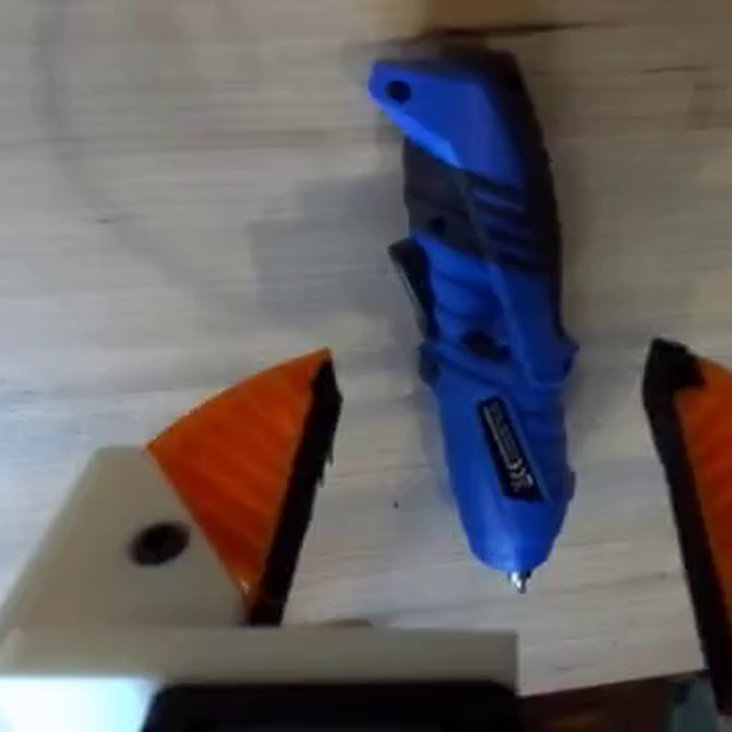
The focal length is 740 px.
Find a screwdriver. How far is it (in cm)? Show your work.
Location: (482, 306)
Edge pixels: (419, 327), (560, 308)
Apparent size = √((560 − 419)² + (327 − 308)²) = 142 px
Actual size ≈ 4.8 cm
Distance from the camera = focal length × actual size / apparent size = 740 × 4.8 / 142 = 25.0 cm
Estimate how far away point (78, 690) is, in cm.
10.9
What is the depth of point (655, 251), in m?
0.284
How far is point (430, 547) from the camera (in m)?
0.337
